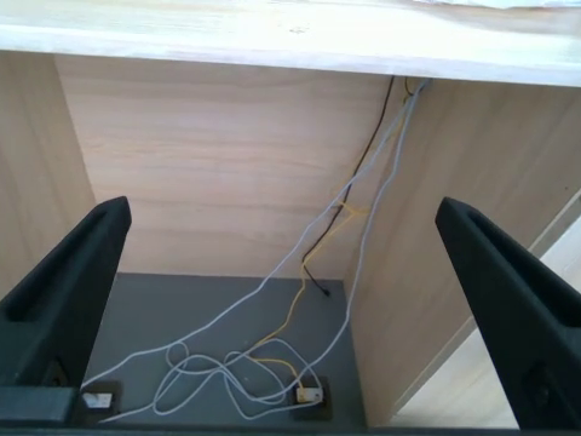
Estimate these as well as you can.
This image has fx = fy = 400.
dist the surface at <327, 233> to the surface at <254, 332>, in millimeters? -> roughly 368 millimeters
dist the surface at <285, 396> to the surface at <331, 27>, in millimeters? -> roughly 1002 millimeters
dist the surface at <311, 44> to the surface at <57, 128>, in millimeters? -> roughly 731 millimeters
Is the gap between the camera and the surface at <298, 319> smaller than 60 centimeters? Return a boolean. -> false
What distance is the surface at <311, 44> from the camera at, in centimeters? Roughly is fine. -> Depth: 34 centimeters.
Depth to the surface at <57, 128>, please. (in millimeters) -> Roughly 856 millimeters from the viewpoint.
